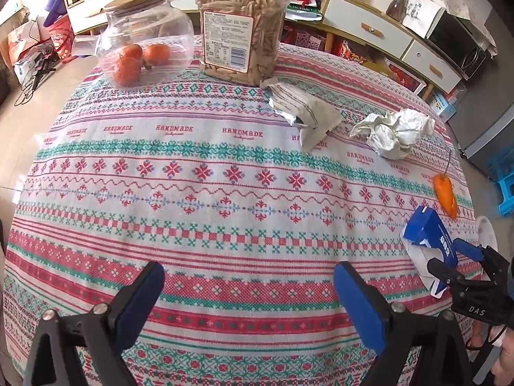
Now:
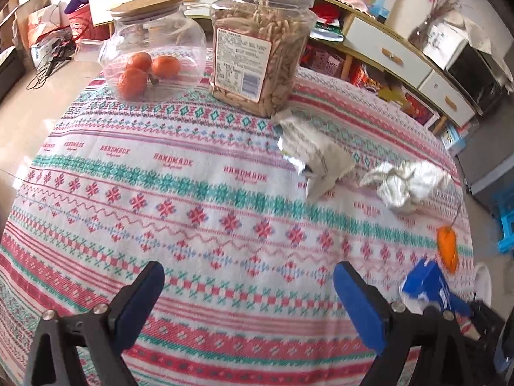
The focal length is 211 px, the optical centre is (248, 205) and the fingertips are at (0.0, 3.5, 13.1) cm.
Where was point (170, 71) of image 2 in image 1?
[161, 57]
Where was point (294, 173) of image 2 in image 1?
[287, 128]
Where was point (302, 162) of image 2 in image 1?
[293, 115]
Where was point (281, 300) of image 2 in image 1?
[291, 240]
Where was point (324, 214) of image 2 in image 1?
[320, 161]
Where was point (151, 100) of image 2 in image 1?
[147, 84]
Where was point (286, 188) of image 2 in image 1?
[282, 141]
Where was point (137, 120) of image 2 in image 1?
[137, 101]
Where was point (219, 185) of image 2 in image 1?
[220, 144]
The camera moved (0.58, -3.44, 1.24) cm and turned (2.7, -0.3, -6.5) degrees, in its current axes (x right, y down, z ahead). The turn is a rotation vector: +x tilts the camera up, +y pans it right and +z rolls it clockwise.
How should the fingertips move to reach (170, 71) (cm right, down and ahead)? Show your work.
Match in image 1: (161, 57)
Lens distortion: too large to triangulate
Estimated depth ≈ 21.9 cm
Right of the camera ≈ -10.1 cm
Down from the camera ≈ -17.3 cm
From the fingertips = (right, down, depth) - fingertips = (-10.1, -17.3, 21.9) - (0.0, 3.5, 13.1) = (-10.1, -20.8, 8.8) cm
Between the fingers? no
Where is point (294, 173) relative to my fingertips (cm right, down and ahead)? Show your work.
Match in image 1: (287, 128)
Lens distortion: too large to triangulate
Estimated depth ≈ 20.0 cm
Right of the camera = (x - centre x) × depth / focal length = (294 - 248) × 20.0 / 211 = 4.4 cm
Down from the camera = (y - centre y) × depth / focal length = (173 - 205) × 20.0 / 211 = -3.0 cm
From the fingertips = (right, down, depth) - fingertips = (4.4, -3.0, 20.0) - (0.0, 3.5, 13.1) = (4.4, -6.5, 6.9) cm
Between the fingers? no
